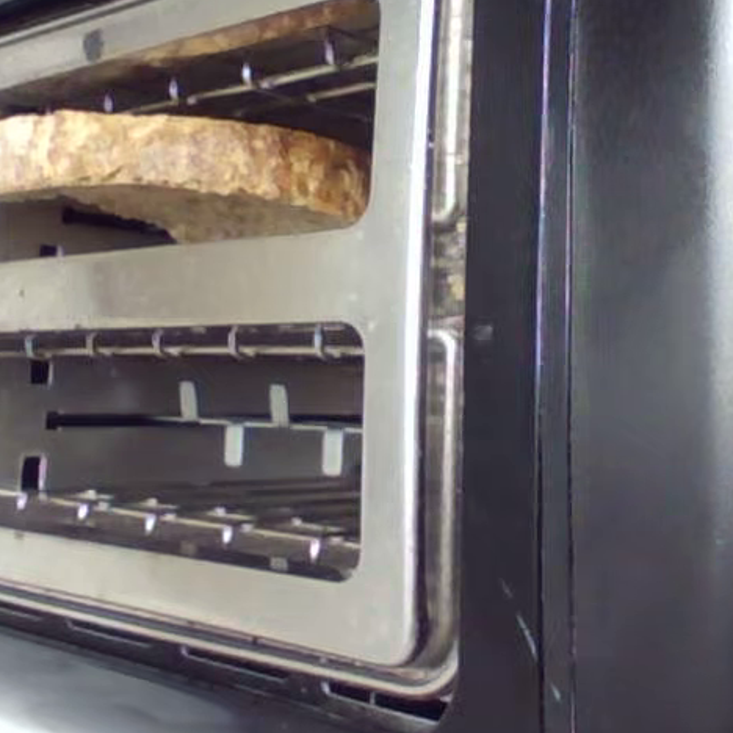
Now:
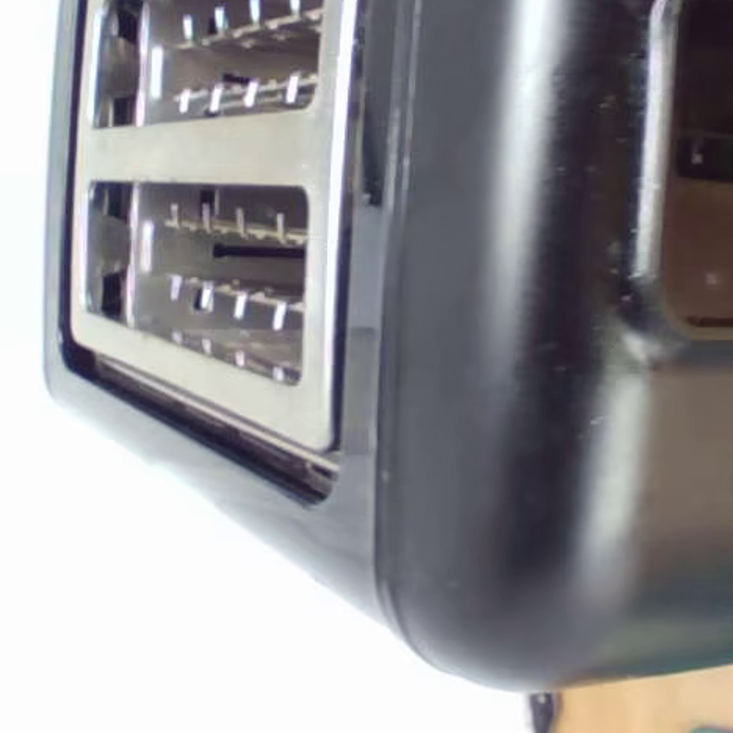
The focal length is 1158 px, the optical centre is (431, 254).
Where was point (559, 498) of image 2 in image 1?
out of view
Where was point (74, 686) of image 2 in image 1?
out of view
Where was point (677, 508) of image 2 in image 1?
out of view
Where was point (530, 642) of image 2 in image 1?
out of view
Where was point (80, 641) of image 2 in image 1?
out of view
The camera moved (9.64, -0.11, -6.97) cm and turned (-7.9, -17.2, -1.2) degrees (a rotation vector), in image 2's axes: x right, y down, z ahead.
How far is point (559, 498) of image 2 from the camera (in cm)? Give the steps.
Same point in image 1: out of view, so can't triangulate
Estimated depth: about 24.5 cm
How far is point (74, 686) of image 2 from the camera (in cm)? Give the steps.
Same point in image 1: out of view, so can't triangulate
Estimated depth: about 68.0 cm
